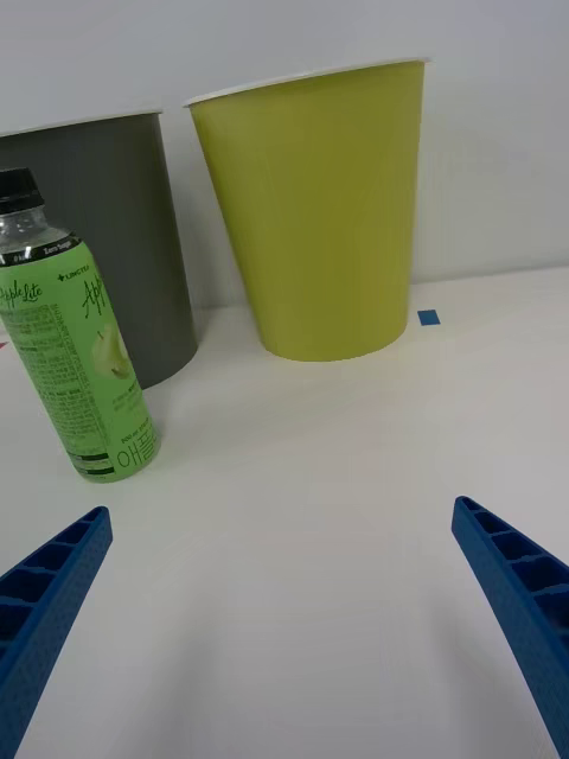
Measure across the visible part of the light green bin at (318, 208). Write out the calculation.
True size ≈ 22.8 cm
Edges: (304, 76), (350, 357)
Size in the image = √((350 − 304)² + (357 − 76)²) = 285 px
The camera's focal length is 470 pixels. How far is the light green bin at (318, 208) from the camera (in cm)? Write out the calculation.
Depth = focal length × true size ÷ size in the image = 470 × 22.8 ÷ 285 = 37.6 cm
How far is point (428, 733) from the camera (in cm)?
17.6
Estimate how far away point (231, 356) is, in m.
0.483
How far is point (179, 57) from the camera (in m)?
0.460
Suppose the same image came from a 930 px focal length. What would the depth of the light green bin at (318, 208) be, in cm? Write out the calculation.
Depth = focal length × true size ÷ size in the image = 930 × 22.8 ÷ 285 = 74.4 cm
